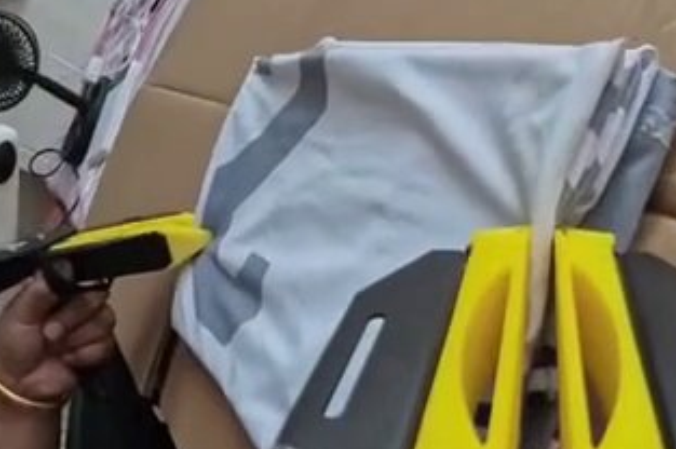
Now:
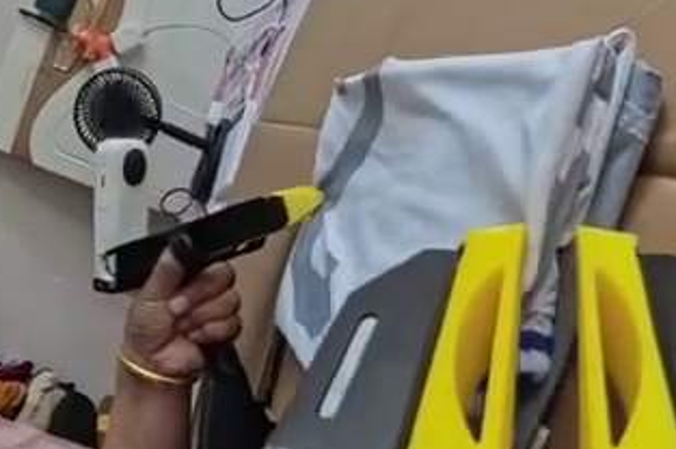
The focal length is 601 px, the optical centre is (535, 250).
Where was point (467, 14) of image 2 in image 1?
[420, 3]
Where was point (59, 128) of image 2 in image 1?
out of view
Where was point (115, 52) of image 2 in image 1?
out of view
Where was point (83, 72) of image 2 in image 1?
out of view
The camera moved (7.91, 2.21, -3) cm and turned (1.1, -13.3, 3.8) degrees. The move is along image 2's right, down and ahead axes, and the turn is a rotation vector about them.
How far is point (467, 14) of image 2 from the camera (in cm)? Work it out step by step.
Same point in image 1: (420, 3)
Lens distortion: too large to triangulate
Depth ≈ 63.8 cm
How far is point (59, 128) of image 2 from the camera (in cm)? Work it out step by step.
Same point in image 1: out of view, so can't triangulate
Depth ≈ 223.1 cm
